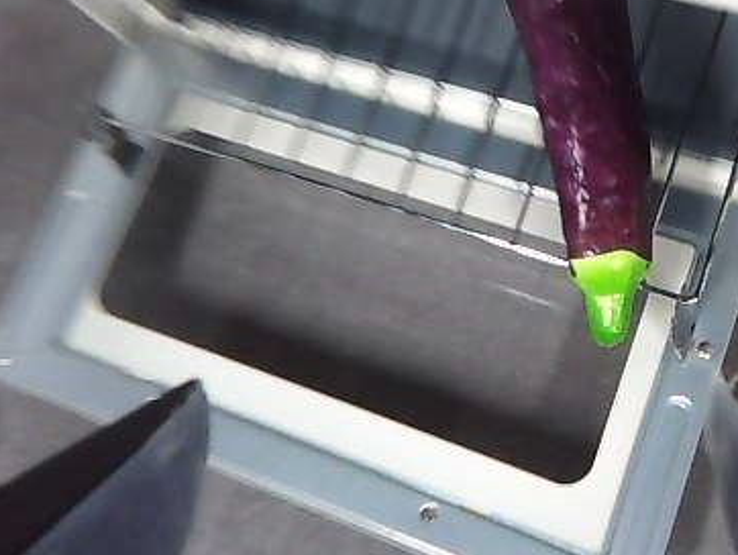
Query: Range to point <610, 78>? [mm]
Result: Approximately 282 millimeters.
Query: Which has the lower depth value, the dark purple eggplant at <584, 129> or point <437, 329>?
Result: I'd say the dark purple eggplant at <584, 129>.
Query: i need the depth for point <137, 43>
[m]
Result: Depth: 0.420 meters.
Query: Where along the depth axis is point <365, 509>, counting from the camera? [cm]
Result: Maybe 35.6 centimeters.
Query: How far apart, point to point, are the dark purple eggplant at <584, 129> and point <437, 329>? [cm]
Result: It's about 14.5 centimeters.
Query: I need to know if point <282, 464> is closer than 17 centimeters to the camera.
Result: no
